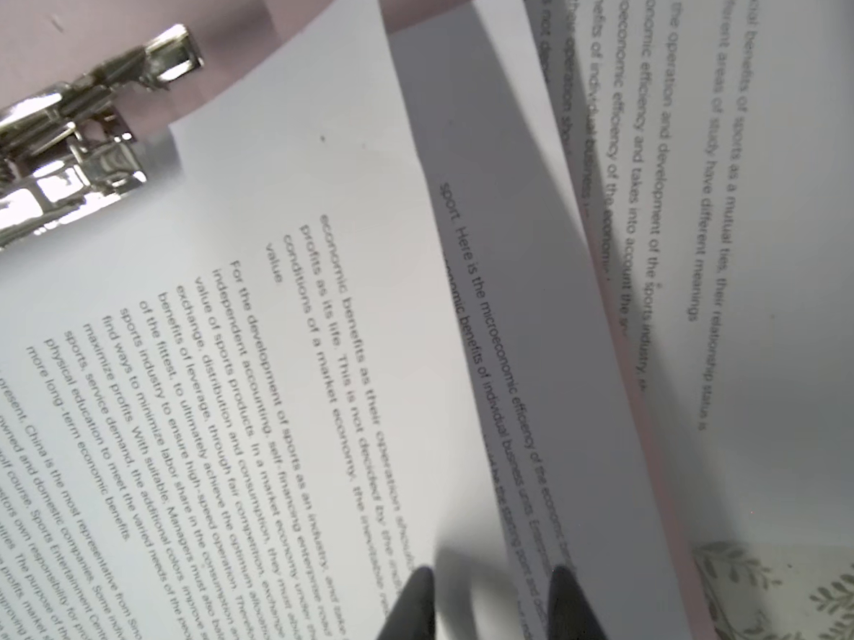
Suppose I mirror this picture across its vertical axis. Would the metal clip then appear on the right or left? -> right
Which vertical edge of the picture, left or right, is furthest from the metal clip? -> right
